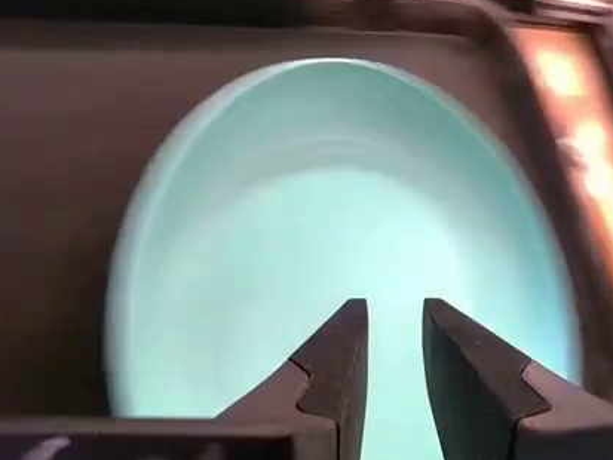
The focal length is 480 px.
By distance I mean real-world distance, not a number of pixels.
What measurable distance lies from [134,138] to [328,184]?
9.2cm

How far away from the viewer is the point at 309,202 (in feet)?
0.777

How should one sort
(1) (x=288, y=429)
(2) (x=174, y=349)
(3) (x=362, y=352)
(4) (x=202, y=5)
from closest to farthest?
1. (1) (x=288, y=429)
2. (3) (x=362, y=352)
3. (2) (x=174, y=349)
4. (4) (x=202, y=5)

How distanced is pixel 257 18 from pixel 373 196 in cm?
11.1

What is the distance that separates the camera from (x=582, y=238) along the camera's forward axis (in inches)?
13.96

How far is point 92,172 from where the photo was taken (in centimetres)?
19.6

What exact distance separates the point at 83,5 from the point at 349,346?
194 mm

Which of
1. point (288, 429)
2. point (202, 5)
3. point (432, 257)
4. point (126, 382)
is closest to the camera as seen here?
point (288, 429)

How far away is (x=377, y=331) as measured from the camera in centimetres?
24.0

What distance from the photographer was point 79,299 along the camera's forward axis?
0.182 metres

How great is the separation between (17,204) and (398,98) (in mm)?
181

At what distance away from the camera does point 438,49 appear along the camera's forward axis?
334 mm

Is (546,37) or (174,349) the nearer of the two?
(174,349)

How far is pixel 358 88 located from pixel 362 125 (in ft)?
0.068

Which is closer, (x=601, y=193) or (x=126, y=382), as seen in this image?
(x=126, y=382)

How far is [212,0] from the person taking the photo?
0.236 m

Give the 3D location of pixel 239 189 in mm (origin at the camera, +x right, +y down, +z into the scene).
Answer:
(-29, -18, 217)

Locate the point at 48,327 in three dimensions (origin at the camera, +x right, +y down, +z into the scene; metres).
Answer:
(-0.089, 0.034, 0.175)

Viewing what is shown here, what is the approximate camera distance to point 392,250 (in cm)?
25.8

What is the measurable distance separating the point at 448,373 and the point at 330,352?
2.2 centimetres

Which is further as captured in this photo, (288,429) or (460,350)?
(460,350)

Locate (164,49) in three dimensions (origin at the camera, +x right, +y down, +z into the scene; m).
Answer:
(-0.063, -0.081, 0.224)

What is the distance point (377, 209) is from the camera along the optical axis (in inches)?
10.22
